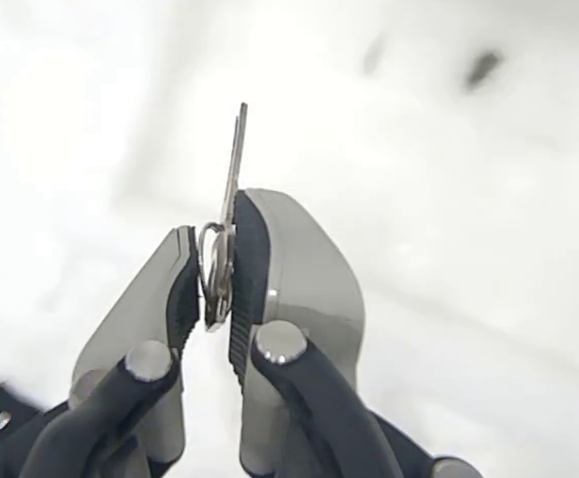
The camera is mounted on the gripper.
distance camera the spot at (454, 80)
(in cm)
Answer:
17.7 cm
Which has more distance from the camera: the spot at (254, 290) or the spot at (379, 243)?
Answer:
the spot at (379, 243)
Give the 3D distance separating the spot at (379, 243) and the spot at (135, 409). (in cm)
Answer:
13.9 cm
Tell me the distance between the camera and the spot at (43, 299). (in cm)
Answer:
24.4 cm
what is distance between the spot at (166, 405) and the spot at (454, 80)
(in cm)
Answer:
15.0 cm
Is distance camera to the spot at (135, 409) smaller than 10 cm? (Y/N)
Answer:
Y
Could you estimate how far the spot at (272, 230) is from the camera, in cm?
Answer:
9.8 cm
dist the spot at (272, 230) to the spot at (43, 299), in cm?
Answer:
19.6 cm
